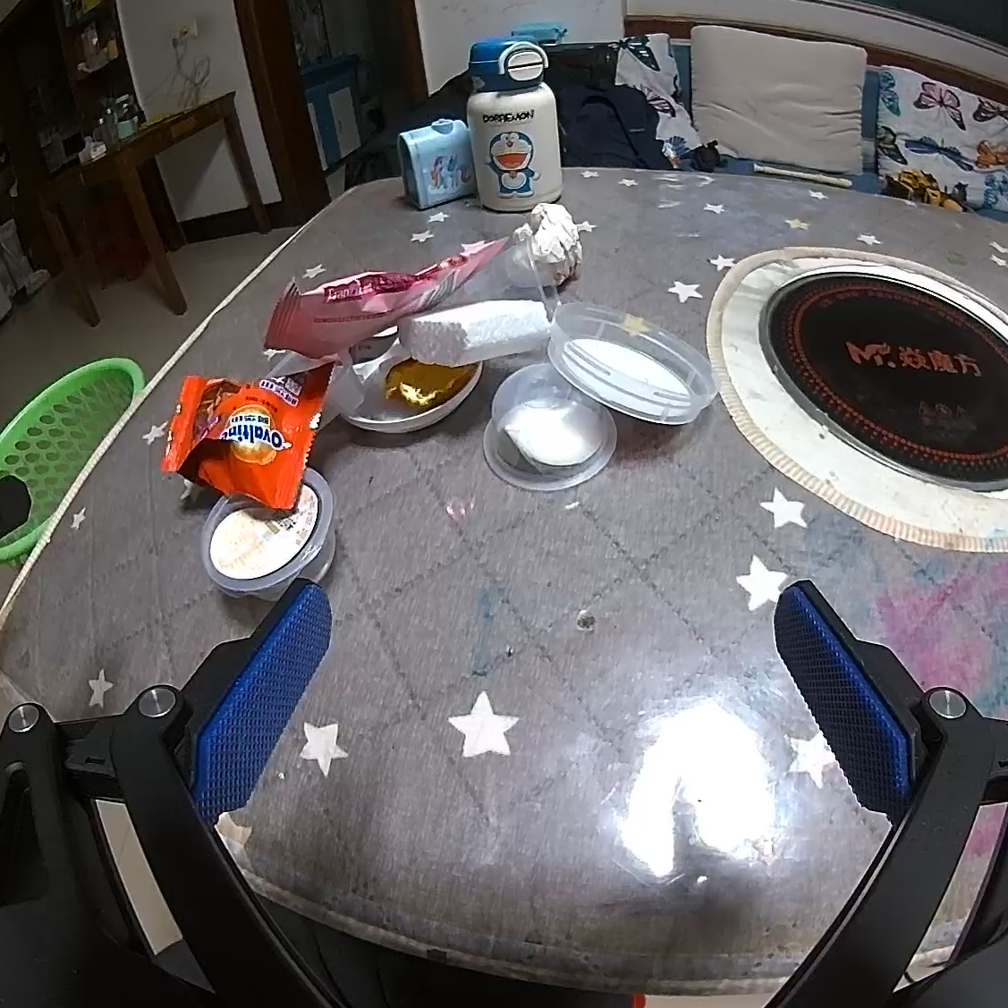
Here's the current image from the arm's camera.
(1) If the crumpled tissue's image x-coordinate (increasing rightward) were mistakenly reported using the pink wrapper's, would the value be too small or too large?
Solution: too small
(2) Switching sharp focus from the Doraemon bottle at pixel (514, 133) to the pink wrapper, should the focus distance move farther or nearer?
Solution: nearer
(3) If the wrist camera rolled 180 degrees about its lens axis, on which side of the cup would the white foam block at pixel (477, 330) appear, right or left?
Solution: left
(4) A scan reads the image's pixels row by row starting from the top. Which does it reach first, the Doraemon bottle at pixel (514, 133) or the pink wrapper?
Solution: the Doraemon bottle
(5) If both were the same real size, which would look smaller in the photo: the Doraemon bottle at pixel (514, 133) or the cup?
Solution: the Doraemon bottle
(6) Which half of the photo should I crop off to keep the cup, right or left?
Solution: right
